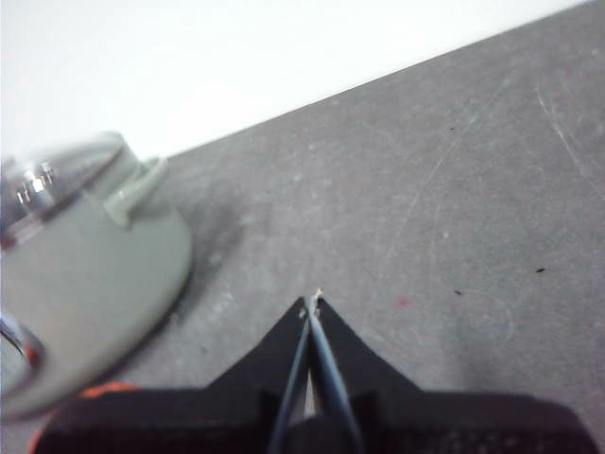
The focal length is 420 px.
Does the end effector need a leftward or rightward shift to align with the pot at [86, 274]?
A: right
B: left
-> B
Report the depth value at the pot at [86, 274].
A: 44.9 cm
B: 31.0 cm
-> B
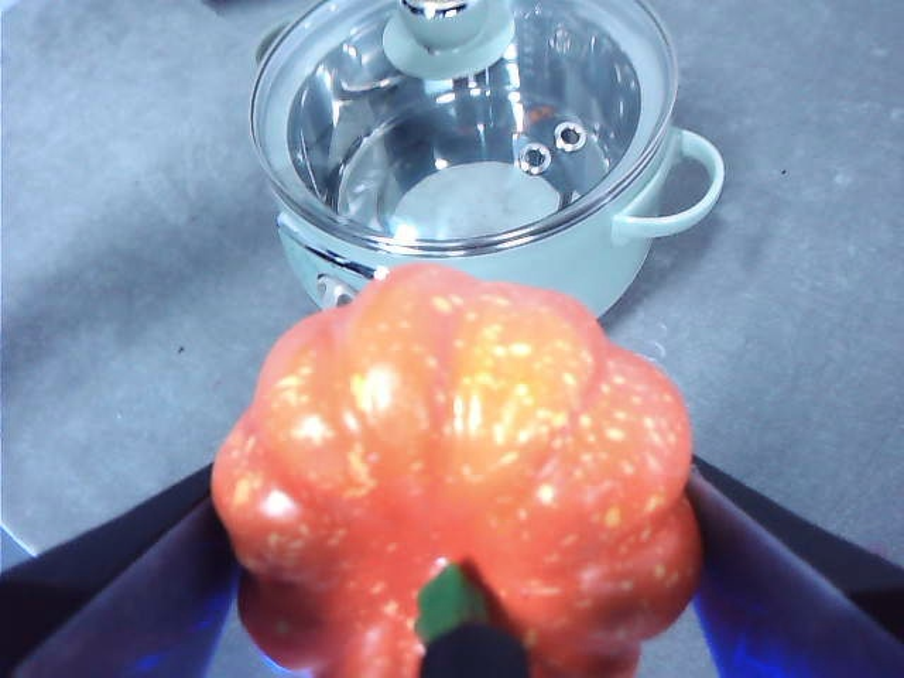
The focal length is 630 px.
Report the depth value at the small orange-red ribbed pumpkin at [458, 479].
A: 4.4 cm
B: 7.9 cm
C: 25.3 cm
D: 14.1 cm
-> B
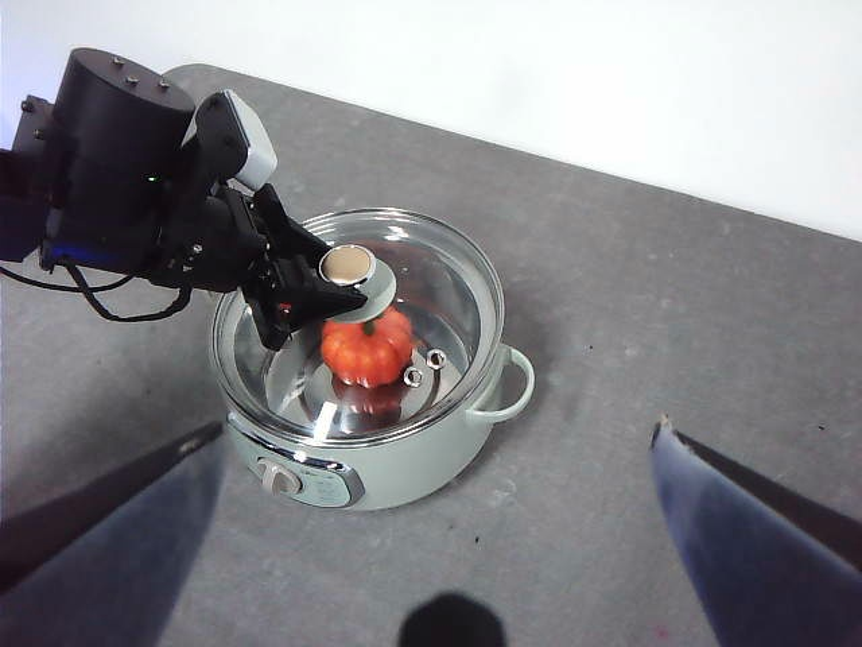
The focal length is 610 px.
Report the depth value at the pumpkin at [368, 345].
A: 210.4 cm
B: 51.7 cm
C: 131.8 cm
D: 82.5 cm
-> B
